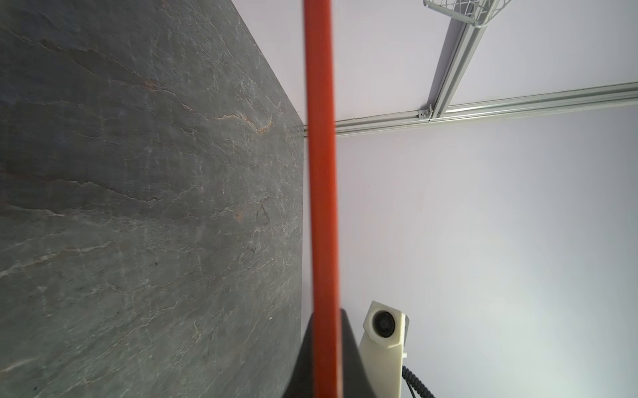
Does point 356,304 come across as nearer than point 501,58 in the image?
No

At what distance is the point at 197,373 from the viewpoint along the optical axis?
0.24 metres

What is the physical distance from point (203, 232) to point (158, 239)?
0.187 ft

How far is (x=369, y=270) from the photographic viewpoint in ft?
2.12

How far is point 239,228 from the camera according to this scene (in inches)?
13.03

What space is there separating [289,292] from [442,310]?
16.06 inches

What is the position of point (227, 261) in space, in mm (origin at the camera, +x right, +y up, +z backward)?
(-127, -82, -302)

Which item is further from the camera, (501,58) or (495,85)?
(495,85)

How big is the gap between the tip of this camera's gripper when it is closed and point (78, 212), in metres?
0.18

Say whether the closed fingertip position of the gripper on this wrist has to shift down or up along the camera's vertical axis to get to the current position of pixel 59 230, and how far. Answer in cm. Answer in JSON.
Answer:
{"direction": "up", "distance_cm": 3.0}

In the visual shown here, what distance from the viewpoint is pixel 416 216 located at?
64.3 cm

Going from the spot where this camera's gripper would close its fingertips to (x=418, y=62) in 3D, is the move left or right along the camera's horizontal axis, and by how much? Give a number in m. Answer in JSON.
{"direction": "right", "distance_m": 0.213}

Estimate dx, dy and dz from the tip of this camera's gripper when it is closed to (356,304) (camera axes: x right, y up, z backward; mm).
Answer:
(100, -240, -546)

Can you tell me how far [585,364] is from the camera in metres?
0.52

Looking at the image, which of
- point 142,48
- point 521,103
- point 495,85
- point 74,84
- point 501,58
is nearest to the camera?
point 74,84

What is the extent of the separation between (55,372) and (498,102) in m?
0.88

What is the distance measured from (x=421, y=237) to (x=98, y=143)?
663 millimetres

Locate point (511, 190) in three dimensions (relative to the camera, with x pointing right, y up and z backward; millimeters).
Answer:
(511, 16, -602)

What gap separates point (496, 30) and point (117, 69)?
0.58m

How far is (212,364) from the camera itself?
265 millimetres

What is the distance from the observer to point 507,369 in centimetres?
54.4

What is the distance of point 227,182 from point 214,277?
11.6 cm

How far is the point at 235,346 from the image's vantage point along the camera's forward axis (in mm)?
310

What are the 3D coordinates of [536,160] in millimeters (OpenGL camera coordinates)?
(576, 92, -600)

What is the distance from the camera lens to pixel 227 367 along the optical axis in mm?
291

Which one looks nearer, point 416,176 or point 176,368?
point 176,368

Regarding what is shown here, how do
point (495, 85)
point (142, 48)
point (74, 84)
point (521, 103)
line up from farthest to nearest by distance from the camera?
point (521, 103), point (495, 85), point (142, 48), point (74, 84)
